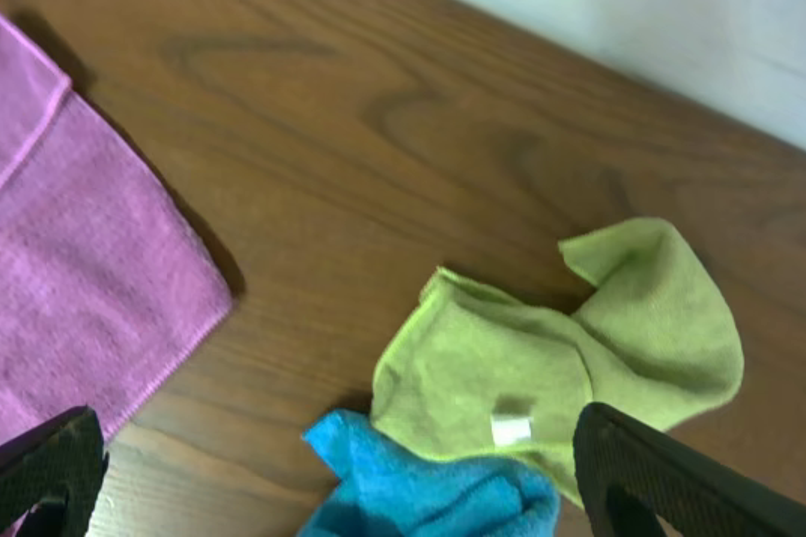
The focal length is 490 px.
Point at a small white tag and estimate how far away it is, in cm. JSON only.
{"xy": [510, 424], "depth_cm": 28.0}
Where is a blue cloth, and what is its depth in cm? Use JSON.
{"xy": [403, 494], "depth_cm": 28.8}
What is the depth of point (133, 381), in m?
0.299
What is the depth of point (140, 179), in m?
0.303
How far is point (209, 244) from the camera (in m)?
0.307
